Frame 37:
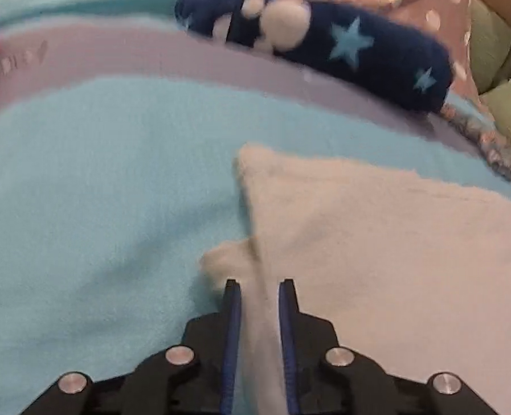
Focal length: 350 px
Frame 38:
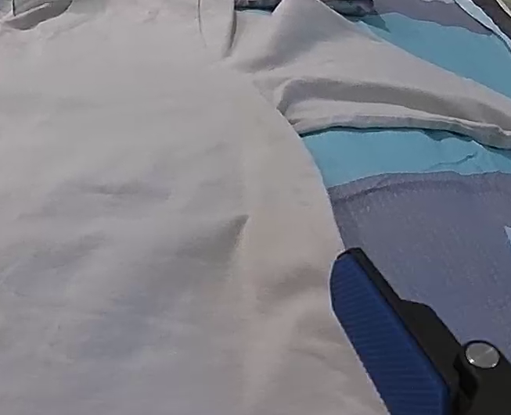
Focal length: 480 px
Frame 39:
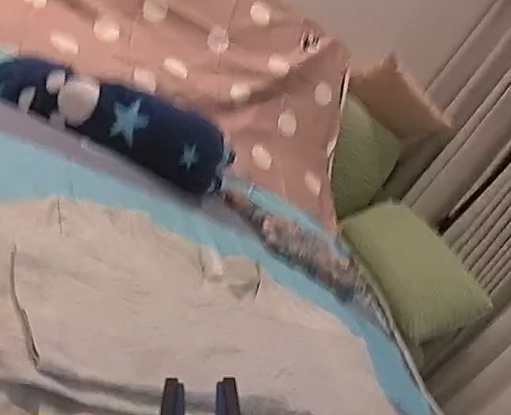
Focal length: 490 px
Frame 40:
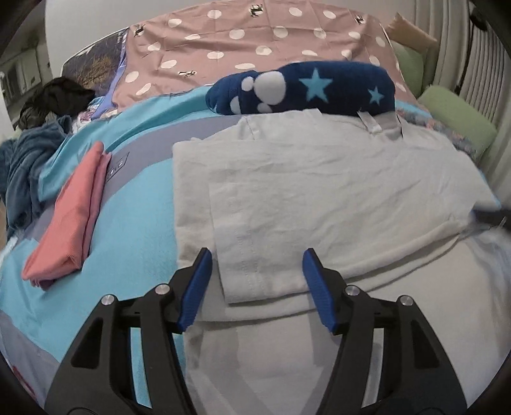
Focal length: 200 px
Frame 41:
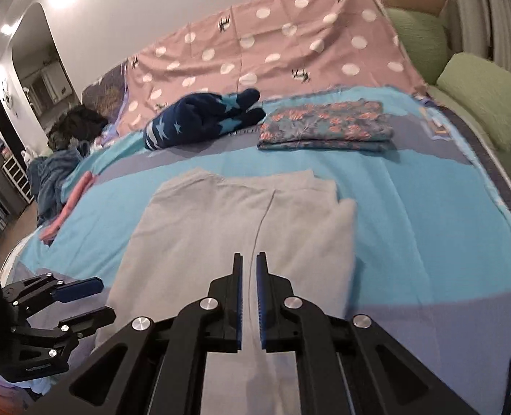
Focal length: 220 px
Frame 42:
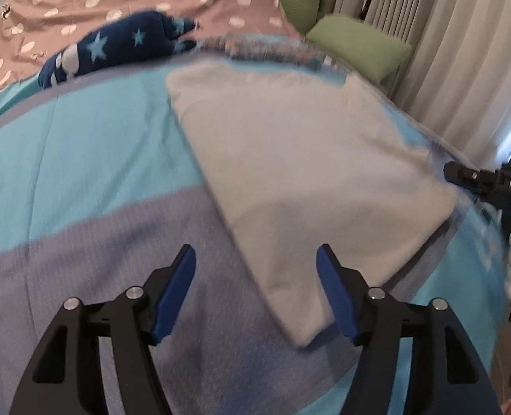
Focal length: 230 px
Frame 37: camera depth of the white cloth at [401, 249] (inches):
7.9
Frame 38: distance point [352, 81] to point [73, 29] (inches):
9.3
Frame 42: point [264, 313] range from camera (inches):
4.6
